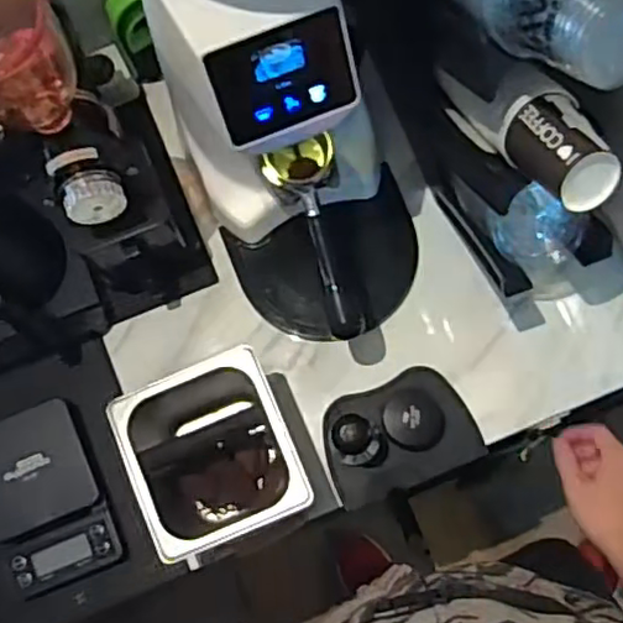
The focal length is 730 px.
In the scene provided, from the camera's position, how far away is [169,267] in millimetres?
852

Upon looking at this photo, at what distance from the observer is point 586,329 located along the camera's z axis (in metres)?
0.821

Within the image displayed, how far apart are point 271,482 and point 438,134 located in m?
0.414

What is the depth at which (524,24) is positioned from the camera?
20.83 inches

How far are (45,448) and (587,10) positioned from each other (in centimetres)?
66.2

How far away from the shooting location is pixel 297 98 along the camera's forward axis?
626 mm

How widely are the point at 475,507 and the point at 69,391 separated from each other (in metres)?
0.922

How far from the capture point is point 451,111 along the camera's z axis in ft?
2.442

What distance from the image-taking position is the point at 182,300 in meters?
0.870

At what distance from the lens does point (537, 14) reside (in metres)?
0.517

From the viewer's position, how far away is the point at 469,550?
1.464 m

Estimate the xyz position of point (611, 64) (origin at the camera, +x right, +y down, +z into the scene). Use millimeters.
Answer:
(198, -159, 490)

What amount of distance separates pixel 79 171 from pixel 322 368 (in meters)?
0.325

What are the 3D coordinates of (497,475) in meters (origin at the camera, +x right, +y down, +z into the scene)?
(0.386, 0.340, 1.445)

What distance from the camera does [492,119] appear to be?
0.665 m

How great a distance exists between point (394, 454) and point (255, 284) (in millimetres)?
256

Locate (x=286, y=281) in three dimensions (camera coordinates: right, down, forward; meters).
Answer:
(-0.026, -0.031, 0.867)
